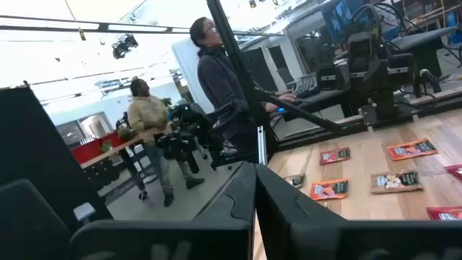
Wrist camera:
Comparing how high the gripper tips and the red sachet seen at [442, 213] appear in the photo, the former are higher.
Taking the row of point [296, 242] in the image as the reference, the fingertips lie above it.
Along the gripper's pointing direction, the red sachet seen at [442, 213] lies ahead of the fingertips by 16.0 cm.
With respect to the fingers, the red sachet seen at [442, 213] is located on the right.
